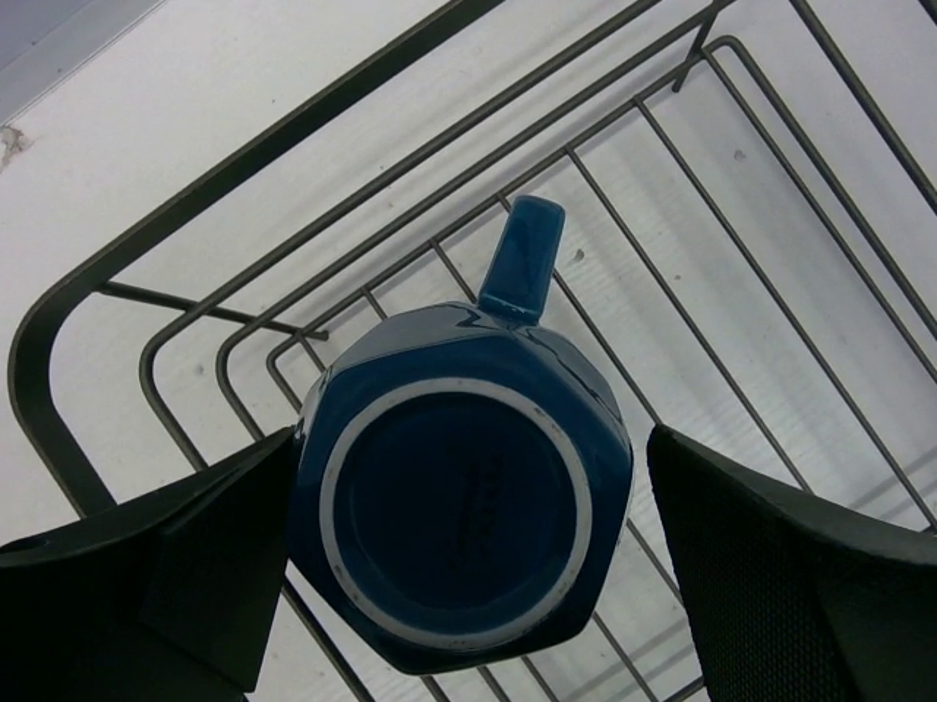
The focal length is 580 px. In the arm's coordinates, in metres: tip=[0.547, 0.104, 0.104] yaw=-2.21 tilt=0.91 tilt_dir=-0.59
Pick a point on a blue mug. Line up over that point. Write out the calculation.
Blue mug: pixel (466, 474)
Where the gripper would land: (474, 429)
Gap right in the image ≈ 0.002 m
Gap up in the image ≈ -0.004 m
Image right, in the arm's axes = (cos(yaw), sin(yaw)) = (cos(-2.21), sin(-2.21)) = (-0.597, -0.803)
Image up, in the arm's axes = (-sin(yaw), cos(yaw)) = (0.803, -0.597)
Move = gap right × image right + gap up × image up = 0.002 × (-0.597, -0.803) + (-0.004) × (0.803, -0.597) = (-0.004, 0.001) m
Goal = tip + move = (0.547, 0.104) + (-0.004, 0.001) = (0.543, 0.105) m
Length of the move = √((-0.004)² + 0.001²) = 0.004 m
Lined up before the move (within 0.02 m)? 0.004 < 0.02, so yes
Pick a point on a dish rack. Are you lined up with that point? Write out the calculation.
Dish rack: pixel (750, 310)
Where the gripper would land: (474, 429)
Gap right in the image ≈ 0.106 m
Gap up in the image ≈ 0.040 m
Image right, in the arm's axes = (cos(yaw), sin(yaw)) = (cos(-2.21), sin(-2.21)) = (-0.597, -0.803)
Image up, in the arm's axes = (-sin(yaw), cos(yaw)) = (0.803, -0.597)
Move = gap right × image right + gap up × image up = 0.106 × (-0.597, -0.803) + 0.040 × (0.803, -0.597) = (-0.031, -0.109) m
Goal = tip + move = (0.547, 0.104) + (-0.031, -0.109) = (0.516, -0.005) m
Length of the move = √((-0.031)² + (-0.109)²) = 0.113 m
Lined up (within 0.02 m)? 0.113 ≥ 0.02, so no
